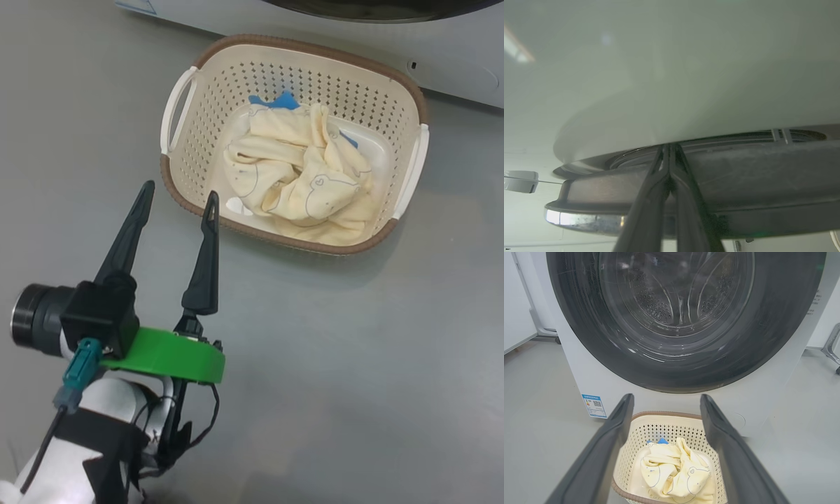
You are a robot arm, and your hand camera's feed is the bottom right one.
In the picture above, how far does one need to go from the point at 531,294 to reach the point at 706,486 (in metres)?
1.381

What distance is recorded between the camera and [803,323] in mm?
336

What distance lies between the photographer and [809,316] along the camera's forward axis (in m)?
0.327

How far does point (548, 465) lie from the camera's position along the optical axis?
503 millimetres

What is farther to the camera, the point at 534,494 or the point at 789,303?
the point at 534,494

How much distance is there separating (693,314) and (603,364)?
0.832 ft

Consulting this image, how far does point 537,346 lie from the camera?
1106mm

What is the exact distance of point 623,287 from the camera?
1.204ft

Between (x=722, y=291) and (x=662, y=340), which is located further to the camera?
(x=662, y=340)

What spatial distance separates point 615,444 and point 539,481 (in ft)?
1.907

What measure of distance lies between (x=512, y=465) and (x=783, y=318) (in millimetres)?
794

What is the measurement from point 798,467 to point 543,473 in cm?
75.3

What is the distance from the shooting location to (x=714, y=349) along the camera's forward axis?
0.390 m

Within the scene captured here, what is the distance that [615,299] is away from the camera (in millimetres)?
376

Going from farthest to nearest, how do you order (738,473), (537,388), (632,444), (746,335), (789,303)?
(537,388) > (632,444) > (746,335) > (789,303) > (738,473)

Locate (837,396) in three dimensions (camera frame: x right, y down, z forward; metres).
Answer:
(0.755, 0.086, 0.788)

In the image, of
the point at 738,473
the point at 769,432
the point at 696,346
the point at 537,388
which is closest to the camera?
the point at 738,473

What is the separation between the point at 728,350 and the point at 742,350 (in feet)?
0.092

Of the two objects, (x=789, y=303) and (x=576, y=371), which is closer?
(x=789, y=303)

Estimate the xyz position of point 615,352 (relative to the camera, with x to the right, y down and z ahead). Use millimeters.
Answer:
(-138, -60, 412)

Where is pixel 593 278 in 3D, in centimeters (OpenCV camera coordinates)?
(-16.1, -20.4, 33.9)

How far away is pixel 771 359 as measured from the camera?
0.392 metres

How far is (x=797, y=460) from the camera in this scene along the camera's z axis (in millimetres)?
540
